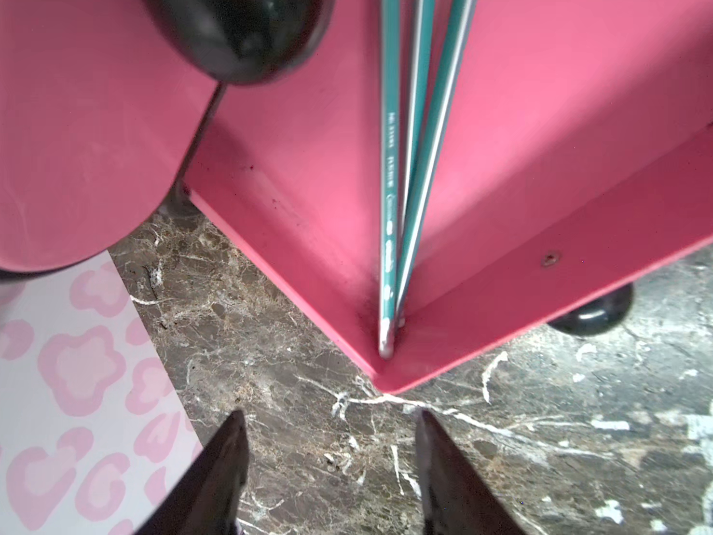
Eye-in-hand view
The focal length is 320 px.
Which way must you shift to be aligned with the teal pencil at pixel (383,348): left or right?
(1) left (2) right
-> 2
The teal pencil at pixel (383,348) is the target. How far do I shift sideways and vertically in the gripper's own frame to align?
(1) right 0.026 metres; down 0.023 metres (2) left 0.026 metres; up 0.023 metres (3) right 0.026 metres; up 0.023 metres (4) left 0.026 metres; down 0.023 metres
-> 1
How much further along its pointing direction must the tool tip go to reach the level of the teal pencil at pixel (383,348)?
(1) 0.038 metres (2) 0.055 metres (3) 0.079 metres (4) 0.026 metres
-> 2
